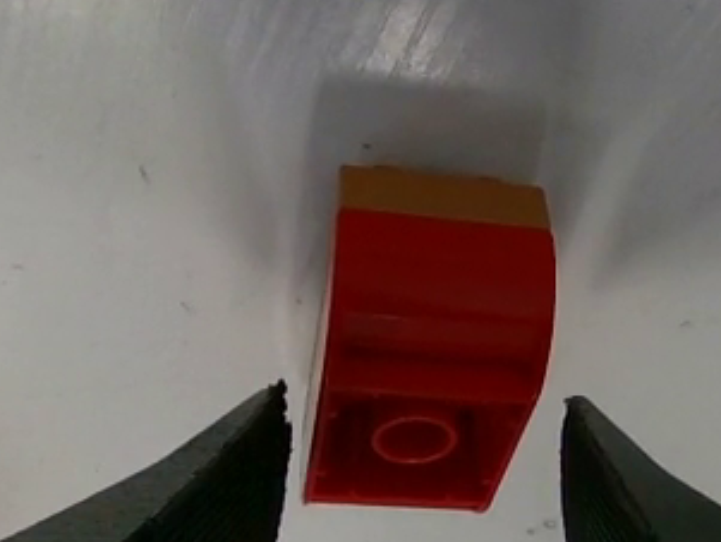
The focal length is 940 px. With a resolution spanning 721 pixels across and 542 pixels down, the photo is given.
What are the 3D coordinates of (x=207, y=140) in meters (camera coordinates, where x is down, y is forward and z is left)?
(-0.019, 0.141, 0.022)

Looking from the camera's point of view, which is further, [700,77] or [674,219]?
[674,219]

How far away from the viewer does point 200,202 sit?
0.492ft

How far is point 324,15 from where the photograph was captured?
0.410 ft

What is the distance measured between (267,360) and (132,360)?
25 millimetres

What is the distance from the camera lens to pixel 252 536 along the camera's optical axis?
12.4cm

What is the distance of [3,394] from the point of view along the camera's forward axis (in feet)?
0.62

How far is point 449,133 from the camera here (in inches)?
5.46

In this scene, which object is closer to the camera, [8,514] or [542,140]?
[542,140]

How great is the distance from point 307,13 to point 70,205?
5.2 cm

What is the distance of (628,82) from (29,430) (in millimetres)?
138

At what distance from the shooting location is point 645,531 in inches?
3.40

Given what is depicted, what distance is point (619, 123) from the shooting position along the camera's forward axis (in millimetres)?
136

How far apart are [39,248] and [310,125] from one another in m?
0.05

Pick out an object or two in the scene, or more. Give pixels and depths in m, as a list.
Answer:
- red lego [429,344]: 0.133 m

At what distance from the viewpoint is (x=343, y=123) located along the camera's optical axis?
0.453 ft

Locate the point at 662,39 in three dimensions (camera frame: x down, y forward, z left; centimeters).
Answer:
(-3.2, 12.6, -4.1)

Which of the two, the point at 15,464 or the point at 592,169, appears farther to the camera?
the point at 15,464
